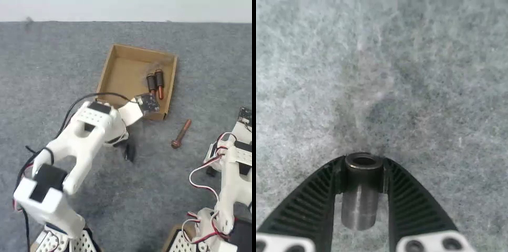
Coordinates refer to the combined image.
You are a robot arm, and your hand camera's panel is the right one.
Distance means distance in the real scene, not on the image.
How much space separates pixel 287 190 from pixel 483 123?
0.110 m

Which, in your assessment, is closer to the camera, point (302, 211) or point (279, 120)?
point (302, 211)

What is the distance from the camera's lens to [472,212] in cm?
13.1

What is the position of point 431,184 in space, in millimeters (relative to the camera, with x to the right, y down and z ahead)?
(27, 31, 128)

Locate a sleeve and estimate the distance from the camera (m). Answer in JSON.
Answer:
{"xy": [360, 197], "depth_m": 0.112}

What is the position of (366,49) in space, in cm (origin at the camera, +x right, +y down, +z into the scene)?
(-0.8, -3.6, 11.2)

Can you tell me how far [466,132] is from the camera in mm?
120

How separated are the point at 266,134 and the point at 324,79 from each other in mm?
44

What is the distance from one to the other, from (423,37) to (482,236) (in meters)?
0.112

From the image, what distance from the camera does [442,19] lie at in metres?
0.107

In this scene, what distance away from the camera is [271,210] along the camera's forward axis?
0.443 ft

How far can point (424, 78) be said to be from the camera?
11.4 centimetres

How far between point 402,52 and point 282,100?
0.065 metres

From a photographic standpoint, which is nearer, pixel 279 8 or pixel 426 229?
pixel 426 229

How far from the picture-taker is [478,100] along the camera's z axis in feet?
0.379

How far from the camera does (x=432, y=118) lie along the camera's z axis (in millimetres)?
119

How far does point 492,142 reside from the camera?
121mm
